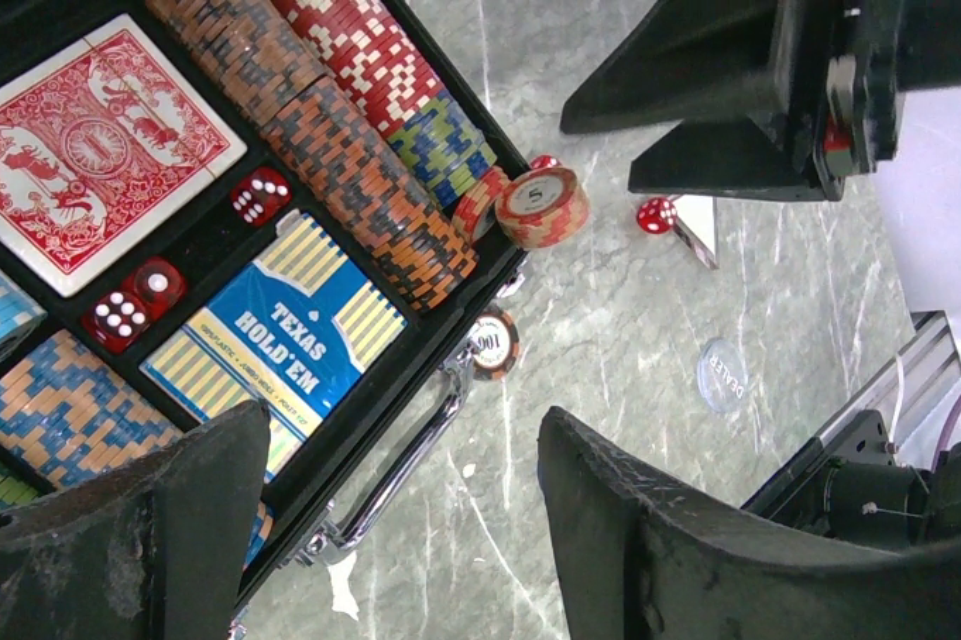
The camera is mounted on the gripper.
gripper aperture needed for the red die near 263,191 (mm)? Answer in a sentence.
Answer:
A grasp on the red die near 263,191 requires a jaw opening of about 23mm.
